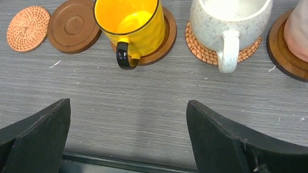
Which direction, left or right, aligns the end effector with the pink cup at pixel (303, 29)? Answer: Right
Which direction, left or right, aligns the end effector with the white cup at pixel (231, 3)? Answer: Right
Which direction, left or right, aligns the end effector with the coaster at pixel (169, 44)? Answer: Right
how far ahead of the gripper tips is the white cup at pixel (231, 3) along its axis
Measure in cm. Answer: 18.1 centimeters
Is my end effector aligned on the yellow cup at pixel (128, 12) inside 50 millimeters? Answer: No
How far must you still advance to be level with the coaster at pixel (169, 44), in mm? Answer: 177 millimeters
